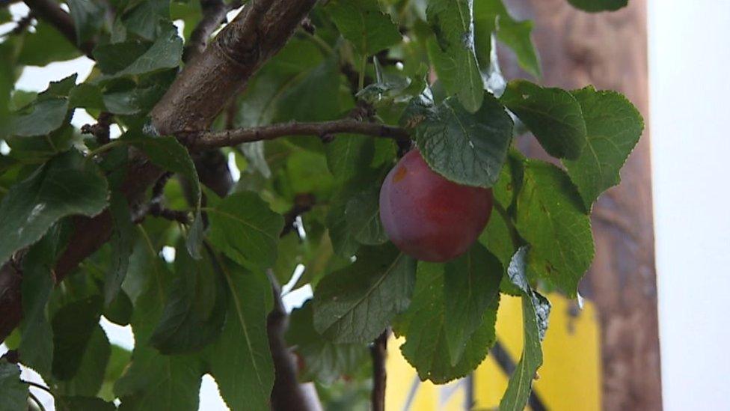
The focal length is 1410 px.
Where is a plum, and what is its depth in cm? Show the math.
Pixel: (431, 211)
Edges: (383, 184), (477, 236)
Apparent span = sqrt((477 - 383)^2 + (236 - 184)^2) = 107 px
Actual span: about 4.4 cm
Distance = focal length * actual span / apparent span = 1410 * 4.4 / 107 = 58.0 cm
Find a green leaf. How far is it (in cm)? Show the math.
Pixel: (553, 226)
Edges: (535, 160), (573, 296)
Apparent span = sqrt((573 - 535)^2 + (296 - 160)^2) = 141 px
Actual span: about 6.1 cm
Distance = focal length * actual span / apparent span = 1410 * 6.1 / 141 = 61.0 cm
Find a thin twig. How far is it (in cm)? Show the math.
Pixel: (292, 130)
Edges: (185, 139), (405, 130)
Apparent span = sqrt((405 - 185)^2 + (139 - 130)^2) = 220 px
Actual span: about 9.3 cm
Distance = focal length * actual span / apparent span = 1410 * 9.3 / 220 = 59.6 cm
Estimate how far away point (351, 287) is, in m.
0.628
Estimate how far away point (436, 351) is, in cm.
64.9
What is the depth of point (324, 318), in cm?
62.5
